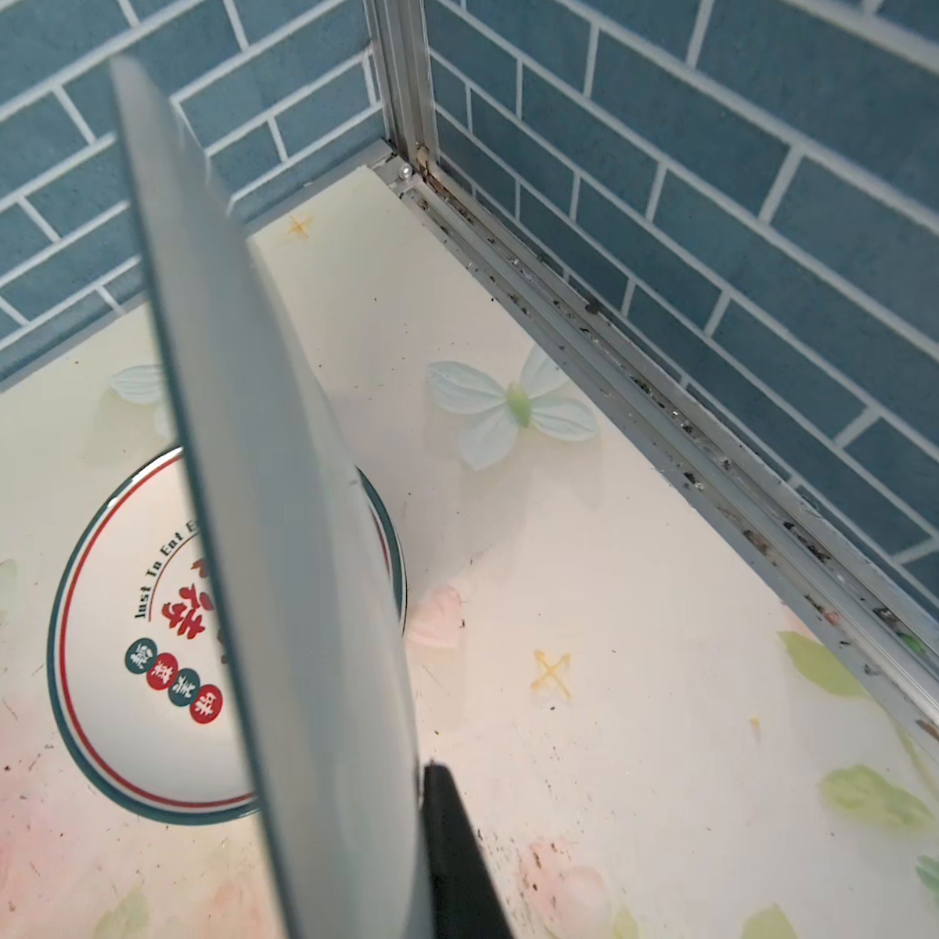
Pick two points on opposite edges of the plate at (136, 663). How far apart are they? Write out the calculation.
Real size ≈ 16.3 cm
Edges: (103, 505), (168, 822)
Apparent size = √((168 − 103)² + (822 − 505)²) = 324 px
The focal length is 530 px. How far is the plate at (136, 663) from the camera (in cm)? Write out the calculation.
Distance = focal length × real size / apparent size = 530 × 16.3 / 324 = 26.7 cm
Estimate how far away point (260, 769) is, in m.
0.046
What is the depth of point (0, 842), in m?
0.294
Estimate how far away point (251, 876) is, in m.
0.267
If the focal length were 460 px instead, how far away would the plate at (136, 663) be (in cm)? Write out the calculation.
Distance = focal length × real size / apparent size = 460 × 16.3 / 324 = 23.1 cm
